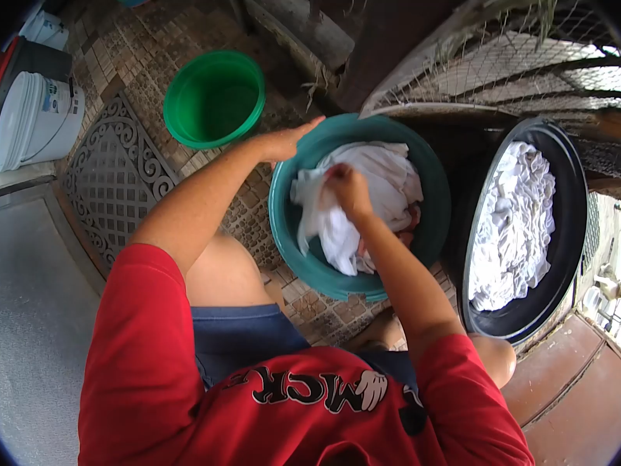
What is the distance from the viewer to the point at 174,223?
0.20m

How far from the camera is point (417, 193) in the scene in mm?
499

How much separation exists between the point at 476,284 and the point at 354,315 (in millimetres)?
343

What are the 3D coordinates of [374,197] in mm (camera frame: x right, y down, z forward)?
(139, -79, 505)

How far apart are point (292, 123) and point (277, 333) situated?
43.4 cm

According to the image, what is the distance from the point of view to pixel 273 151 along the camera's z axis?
12.86 inches

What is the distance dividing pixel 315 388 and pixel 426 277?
20.1cm

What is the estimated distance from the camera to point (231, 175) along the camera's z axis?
26.9 cm

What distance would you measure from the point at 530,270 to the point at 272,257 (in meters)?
0.76

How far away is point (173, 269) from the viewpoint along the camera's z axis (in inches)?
7.41

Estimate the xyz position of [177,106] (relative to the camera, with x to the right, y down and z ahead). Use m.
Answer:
(-0.260, -0.252, 0.368)

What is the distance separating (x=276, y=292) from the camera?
22.60 inches

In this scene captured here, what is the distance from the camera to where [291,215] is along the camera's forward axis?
0.51 metres

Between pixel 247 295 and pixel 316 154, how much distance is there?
1.103 ft

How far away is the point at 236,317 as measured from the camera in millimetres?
286

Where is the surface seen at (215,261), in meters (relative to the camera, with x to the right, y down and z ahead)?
(-0.119, 0.034, 0.281)

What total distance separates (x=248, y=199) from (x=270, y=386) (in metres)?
0.43

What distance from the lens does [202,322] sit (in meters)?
0.27
